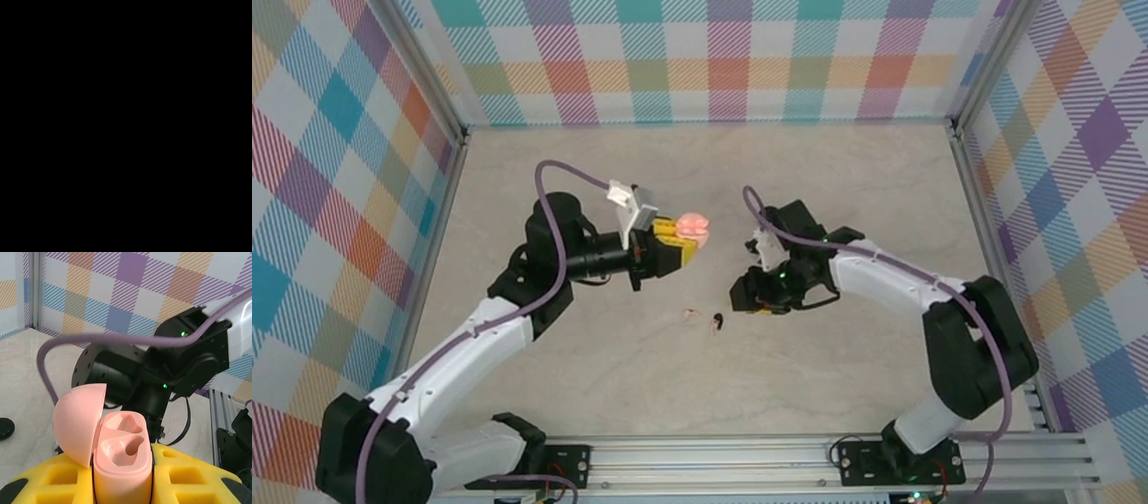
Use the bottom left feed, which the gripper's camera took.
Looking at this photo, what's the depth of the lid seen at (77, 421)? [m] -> Roughly 0.067 metres.
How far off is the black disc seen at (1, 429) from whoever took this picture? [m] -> That's 0.388 metres.
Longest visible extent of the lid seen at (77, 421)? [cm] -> That's around 2.7 centimetres.
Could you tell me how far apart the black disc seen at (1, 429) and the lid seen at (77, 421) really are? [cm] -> That's roughly 39.5 centimetres.
